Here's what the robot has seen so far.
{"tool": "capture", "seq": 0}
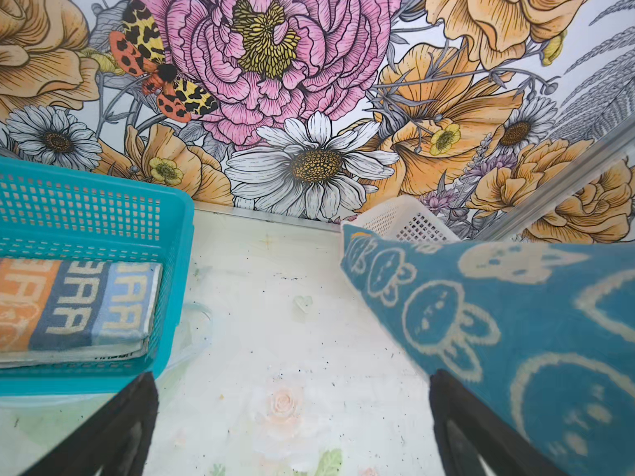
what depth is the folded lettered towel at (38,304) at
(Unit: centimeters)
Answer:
32.2cm
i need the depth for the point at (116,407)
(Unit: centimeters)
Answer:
7.2cm
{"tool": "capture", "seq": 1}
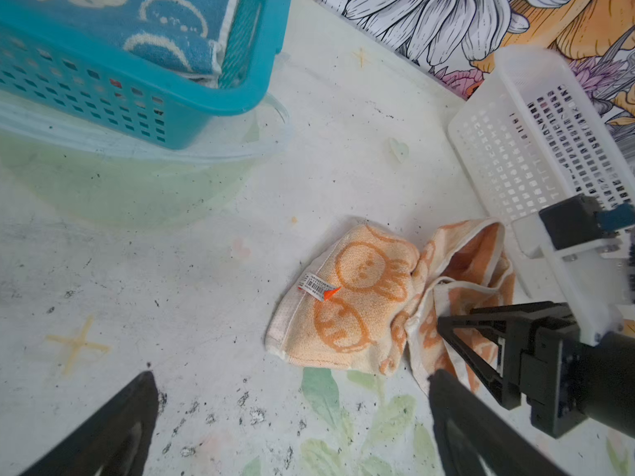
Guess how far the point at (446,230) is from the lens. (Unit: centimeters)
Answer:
28.4cm
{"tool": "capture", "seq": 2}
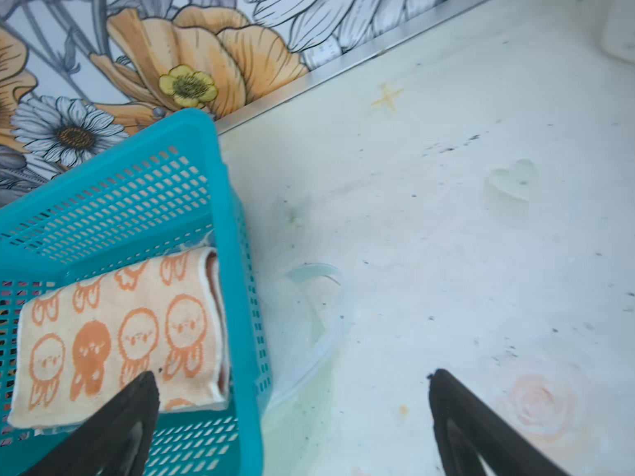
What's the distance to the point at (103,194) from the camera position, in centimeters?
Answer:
26.3cm
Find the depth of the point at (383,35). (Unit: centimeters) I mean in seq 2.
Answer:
32.3cm
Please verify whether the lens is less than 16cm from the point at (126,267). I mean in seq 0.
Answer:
no
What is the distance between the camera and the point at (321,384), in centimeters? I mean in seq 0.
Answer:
44.0cm
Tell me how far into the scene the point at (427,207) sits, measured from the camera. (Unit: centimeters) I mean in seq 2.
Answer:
25.6cm
